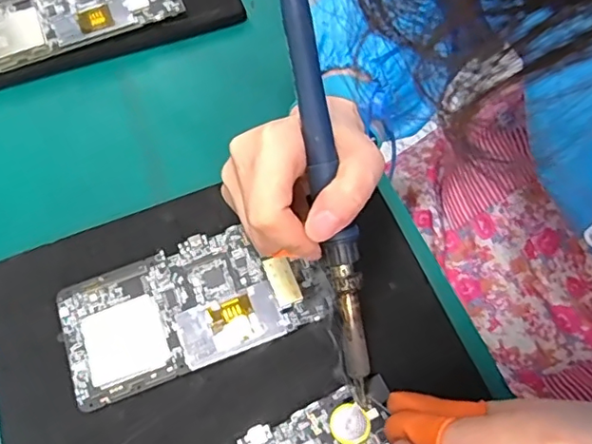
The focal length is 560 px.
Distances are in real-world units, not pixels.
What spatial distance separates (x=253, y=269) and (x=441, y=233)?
22.7cm

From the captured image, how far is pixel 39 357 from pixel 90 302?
40 mm

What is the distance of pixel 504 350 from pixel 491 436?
0.231 m

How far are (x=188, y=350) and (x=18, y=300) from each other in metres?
0.108

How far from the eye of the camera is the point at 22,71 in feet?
1.302

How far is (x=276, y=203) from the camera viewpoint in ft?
0.823

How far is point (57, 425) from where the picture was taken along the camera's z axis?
0.293 meters

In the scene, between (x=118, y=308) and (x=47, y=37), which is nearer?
(x=118, y=308)

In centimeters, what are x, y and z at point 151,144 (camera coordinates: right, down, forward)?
(-10.6, -5.7, 40.6)

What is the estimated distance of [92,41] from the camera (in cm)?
40.1

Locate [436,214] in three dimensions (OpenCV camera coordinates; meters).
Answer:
(0.126, -0.007, 0.498)

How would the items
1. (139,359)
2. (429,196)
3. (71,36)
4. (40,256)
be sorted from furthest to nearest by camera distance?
(429,196) → (71,36) → (40,256) → (139,359)

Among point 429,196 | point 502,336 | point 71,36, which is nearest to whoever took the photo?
point 71,36

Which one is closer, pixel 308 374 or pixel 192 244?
pixel 308 374

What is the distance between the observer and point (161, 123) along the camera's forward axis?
0.409 meters

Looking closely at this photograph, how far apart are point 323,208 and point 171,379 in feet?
0.418

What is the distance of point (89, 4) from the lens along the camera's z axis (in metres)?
0.418

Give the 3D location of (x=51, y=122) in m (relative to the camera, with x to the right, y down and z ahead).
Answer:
(-0.178, -0.073, 0.401)

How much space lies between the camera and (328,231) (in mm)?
261

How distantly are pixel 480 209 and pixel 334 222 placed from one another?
0.794ft

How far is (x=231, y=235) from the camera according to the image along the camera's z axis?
334 millimetres

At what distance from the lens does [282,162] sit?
25.9 cm

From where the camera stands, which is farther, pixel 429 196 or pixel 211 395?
pixel 429 196
